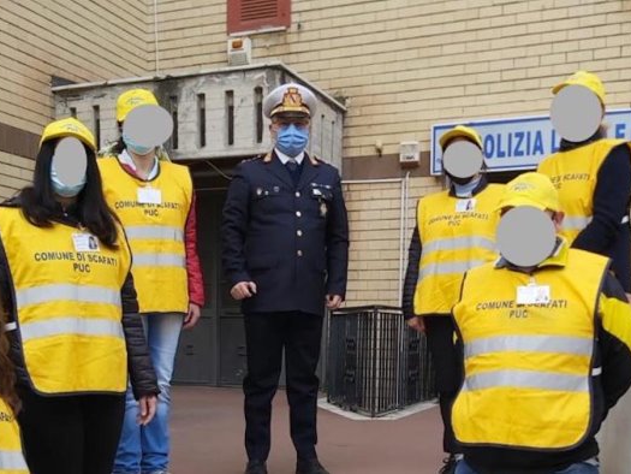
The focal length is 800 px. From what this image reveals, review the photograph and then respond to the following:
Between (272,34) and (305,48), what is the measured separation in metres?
0.45

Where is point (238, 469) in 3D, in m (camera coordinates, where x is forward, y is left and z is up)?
(4.46, 0.43, -1.29)

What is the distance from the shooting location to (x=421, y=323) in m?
4.15

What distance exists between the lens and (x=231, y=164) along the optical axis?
8077mm

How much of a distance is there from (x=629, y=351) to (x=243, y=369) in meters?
6.58

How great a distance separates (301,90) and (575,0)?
15.2 feet

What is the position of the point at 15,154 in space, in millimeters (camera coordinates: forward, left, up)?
(7595, 2873, 787)

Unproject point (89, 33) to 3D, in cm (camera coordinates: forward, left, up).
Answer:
(863, 245, 221)

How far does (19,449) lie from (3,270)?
2.37 feet

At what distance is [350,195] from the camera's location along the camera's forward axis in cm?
853

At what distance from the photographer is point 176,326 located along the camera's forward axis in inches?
149

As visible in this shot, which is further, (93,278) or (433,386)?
(433,386)

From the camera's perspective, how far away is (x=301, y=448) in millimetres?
4152

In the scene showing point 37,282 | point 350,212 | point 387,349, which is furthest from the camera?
point 350,212

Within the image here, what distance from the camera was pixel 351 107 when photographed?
8.53 m

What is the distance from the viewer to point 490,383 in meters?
2.70

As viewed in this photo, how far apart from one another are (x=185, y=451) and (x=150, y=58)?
570cm

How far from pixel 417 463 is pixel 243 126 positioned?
12.9 ft

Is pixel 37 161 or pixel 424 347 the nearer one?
pixel 37 161

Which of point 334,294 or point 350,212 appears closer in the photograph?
point 334,294

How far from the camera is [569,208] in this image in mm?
3571

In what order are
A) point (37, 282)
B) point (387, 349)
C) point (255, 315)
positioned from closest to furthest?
point (37, 282), point (255, 315), point (387, 349)

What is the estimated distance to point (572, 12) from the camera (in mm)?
7787
